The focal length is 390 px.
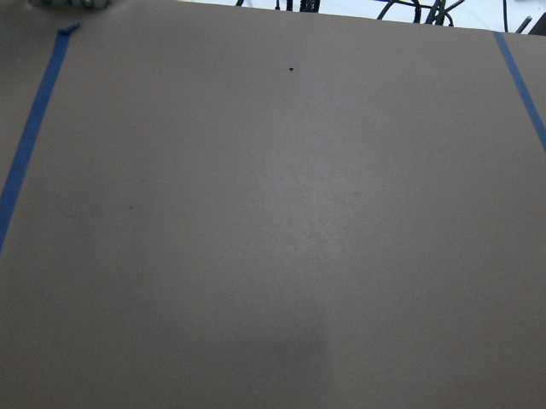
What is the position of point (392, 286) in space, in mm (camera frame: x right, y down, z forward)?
(75, 53, 249)

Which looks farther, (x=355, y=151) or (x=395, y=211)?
(x=355, y=151)

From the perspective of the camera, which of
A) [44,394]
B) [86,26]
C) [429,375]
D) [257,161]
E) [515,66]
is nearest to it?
[44,394]

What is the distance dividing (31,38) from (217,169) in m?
0.20

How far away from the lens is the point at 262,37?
35.3 cm

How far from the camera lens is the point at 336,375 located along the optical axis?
0.716 ft

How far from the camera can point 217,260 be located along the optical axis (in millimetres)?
243

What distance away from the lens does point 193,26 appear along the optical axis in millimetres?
349

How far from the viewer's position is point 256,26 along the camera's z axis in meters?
0.36

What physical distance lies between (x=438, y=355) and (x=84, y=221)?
229 millimetres

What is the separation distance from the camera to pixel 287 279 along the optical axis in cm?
24.3

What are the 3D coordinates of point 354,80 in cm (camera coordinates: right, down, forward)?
(6.9, -10.6, 33.9)

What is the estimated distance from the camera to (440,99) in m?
0.34

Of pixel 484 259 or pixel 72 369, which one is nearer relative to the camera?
pixel 72 369

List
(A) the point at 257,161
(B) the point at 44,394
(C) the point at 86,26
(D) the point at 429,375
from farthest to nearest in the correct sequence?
1. (C) the point at 86,26
2. (A) the point at 257,161
3. (D) the point at 429,375
4. (B) the point at 44,394

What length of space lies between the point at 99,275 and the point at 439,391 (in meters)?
0.20

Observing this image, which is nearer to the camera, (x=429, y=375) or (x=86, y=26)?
(x=429, y=375)

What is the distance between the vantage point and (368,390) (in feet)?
0.71

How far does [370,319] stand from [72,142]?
230 mm

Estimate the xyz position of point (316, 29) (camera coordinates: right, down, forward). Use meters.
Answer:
(0.039, -0.162, 0.367)

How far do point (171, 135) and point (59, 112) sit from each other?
8.2cm

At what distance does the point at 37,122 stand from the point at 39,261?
10.8 centimetres

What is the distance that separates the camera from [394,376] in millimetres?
222
